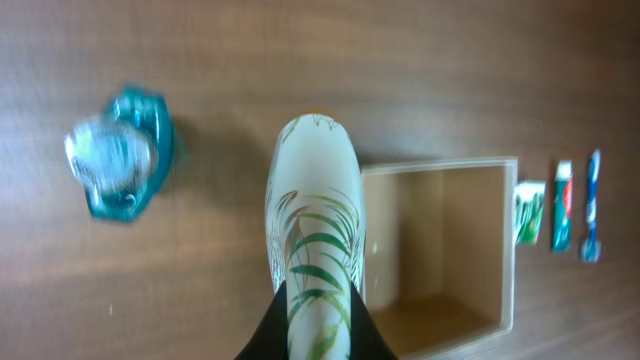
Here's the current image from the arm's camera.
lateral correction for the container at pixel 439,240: right
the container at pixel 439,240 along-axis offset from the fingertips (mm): 282
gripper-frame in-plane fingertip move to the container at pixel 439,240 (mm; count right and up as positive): 158, -189
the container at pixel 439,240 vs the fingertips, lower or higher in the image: higher
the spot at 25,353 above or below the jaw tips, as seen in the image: below
